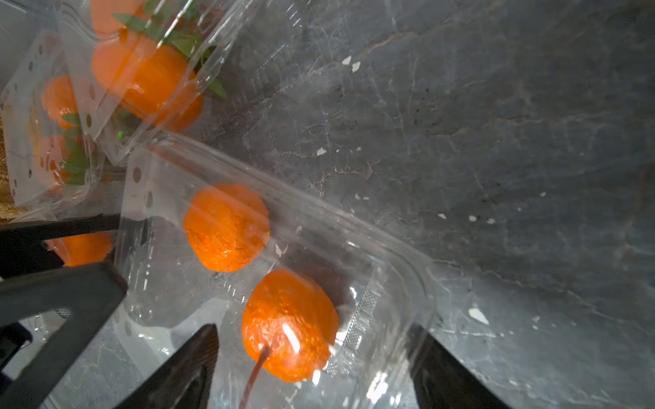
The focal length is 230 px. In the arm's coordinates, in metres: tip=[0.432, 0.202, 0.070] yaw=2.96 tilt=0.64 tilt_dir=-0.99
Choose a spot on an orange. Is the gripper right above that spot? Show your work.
Orange: pixel (290, 322)
Going straight down, the gripper lands at: (358, 290)
Gap right in the picture ≈ -0.028 m
Gap up in the picture ≈ -0.010 m
Picture right, in the arm's axes = (cos(yaw), sin(yaw)) = (cos(2.96), sin(2.96)) = (-0.984, 0.181)
Picture up, in the arm's axes = (-sin(yaw), cos(yaw)) = (-0.181, -0.984)
Move = gap right * picture right + gap up * picture up = -0.028 * (-0.984, 0.181) + (-0.010) * (-0.181, -0.984) = (0.029, 0.005) m
Goal = tip + move = (0.432, 0.202) + (0.029, 0.005) = (0.461, 0.207) m
Distance to move = sqrt(0.029^2 + 0.005^2) = 0.029 m
Lined up (within 0.02 m)? 0.029 >= 0.02, so no
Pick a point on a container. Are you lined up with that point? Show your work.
Container: pixel (372, 274)
Going straight down, the gripper lands at: (358, 290)
Gap right in the picture ≈ 0.009 m
Gap up in the picture ≈ 0.011 m
Picture right, in the arm's axes = (cos(yaw), sin(yaw)) = (cos(2.96), sin(2.96)) = (-0.984, 0.181)
Picture up, in the arm's axes = (-sin(yaw), cos(yaw)) = (-0.181, -0.984)
Move = gap right * picture right + gap up * picture up = 0.009 * (-0.984, 0.181) + 0.011 * (-0.181, -0.984) = (-0.011, -0.009) m
Goal = tip + move = (0.432, 0.202) + (-0.011, -0.009) = (0.421, 0.193) m
Distance to move = sqrt((-0.011)^2 + (-0.009)^2) = 0.014 m
Lined up (within 0.02 m)? 0.014 < 0.02, so yes
